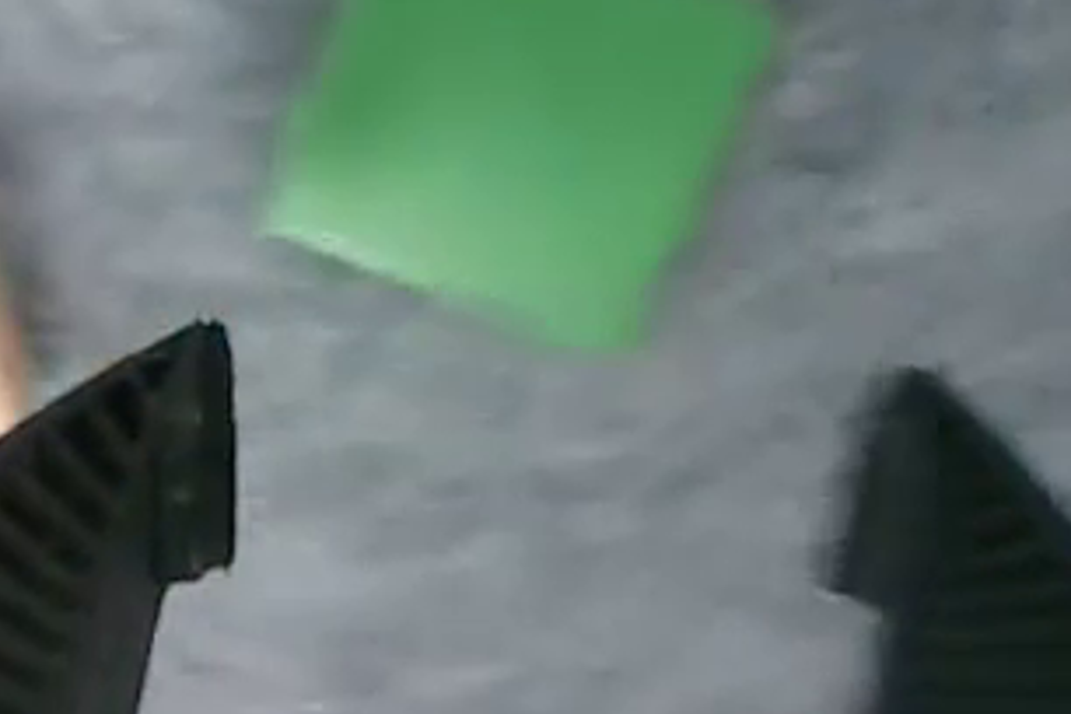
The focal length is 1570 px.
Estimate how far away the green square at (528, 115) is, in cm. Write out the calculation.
True size ≈ 3.6 cm
Edge pixels: (327, 39), (709, 184)
Size in the image = √((709 − 327)² + (184 − 39)²) = 409 px
Distance from the camera = focal length × true size ÷ size in the image = 1570 × 3.6 ÷ 409 = 13.8 cm
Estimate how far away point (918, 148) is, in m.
0.15
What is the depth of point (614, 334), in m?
0.14
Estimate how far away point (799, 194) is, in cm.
14.9
